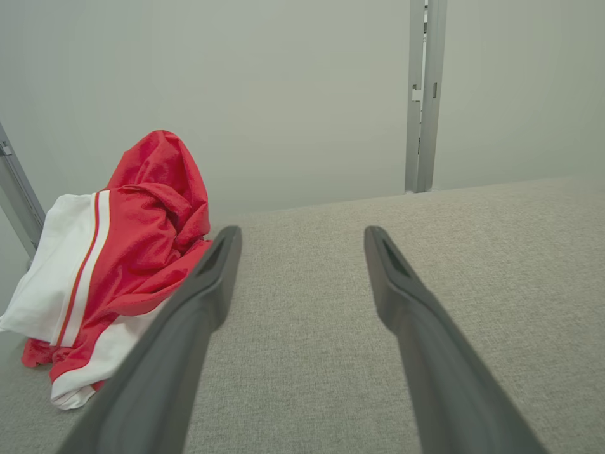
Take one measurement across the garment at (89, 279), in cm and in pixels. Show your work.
True size ≈ 27.4 cm
Edge pixels: (24, 365), (188, 151)
Size in the image = √((188 − 24)² + (365 − 151)²) = 270 px
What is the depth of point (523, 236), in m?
0.340
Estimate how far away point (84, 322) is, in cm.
26.2
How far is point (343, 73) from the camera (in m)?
0.678
